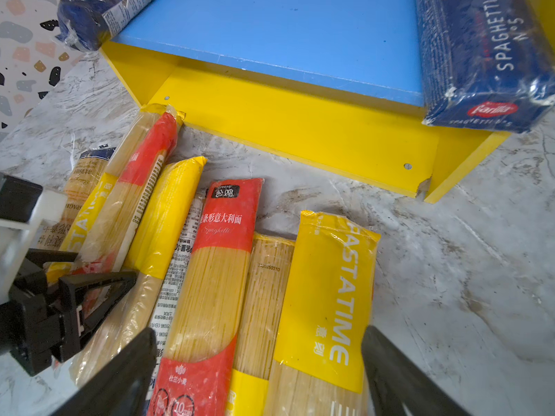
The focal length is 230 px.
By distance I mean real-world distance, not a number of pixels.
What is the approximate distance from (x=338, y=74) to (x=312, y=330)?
22.6cm

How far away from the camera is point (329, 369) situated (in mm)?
202

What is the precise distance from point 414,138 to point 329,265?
0.231 meters

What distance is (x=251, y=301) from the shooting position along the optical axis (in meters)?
0.254

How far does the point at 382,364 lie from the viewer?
0.271ft

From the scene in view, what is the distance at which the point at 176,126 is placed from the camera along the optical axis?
33.4cm

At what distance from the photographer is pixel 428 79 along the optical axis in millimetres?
190

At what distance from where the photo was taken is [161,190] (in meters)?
0.287

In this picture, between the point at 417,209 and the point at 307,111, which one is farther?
the point at 307,111

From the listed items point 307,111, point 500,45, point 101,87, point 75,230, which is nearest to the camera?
point 500,45

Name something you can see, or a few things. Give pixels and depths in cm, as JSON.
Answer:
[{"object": "outer yellow pack", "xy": [327, 305], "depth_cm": 22.4}, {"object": "plain pack", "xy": [269, 299], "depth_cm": 25.5}, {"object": "red spaghetti pack", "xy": [216, 269], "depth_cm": 26.0}]

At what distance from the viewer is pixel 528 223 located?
0.304 meters

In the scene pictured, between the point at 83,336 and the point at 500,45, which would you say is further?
the point at 83,336

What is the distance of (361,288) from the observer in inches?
9.08

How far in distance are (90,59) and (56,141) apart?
23.4 centimetres

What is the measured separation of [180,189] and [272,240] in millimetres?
134

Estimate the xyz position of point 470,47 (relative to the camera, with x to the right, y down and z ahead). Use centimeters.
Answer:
(13.1, -10.3, 17.0)

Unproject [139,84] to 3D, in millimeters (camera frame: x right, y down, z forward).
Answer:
(-248, -206, 397)
